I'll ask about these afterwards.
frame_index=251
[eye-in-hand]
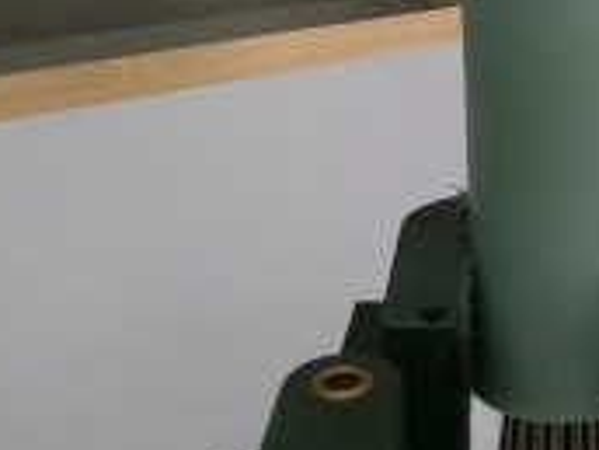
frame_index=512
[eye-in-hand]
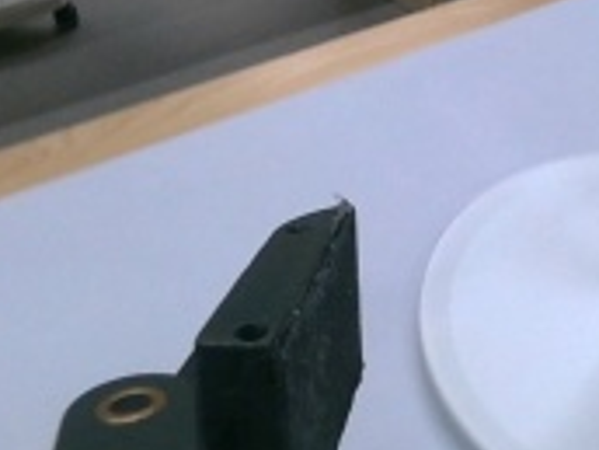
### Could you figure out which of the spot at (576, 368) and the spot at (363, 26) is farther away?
The spot at (363, 26).

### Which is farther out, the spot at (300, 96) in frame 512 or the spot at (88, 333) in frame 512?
The spot at (300, 96) in frame 512.

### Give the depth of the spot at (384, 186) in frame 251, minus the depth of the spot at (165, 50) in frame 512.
-147.1 cm.

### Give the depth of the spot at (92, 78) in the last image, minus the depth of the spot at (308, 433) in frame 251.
174.5 cm.

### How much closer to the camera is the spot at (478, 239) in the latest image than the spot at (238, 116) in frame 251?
10.8 cm.

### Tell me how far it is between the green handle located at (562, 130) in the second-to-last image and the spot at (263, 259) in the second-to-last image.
About 29.1 cm.

